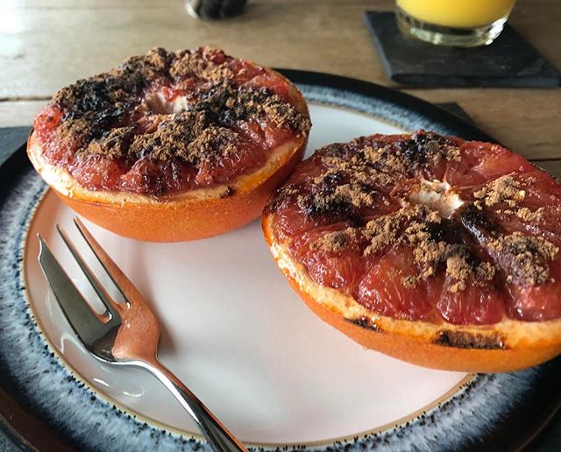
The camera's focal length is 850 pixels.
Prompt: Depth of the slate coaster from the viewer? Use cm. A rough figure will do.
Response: Approx. 46 cm.

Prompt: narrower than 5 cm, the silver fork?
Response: Yes.

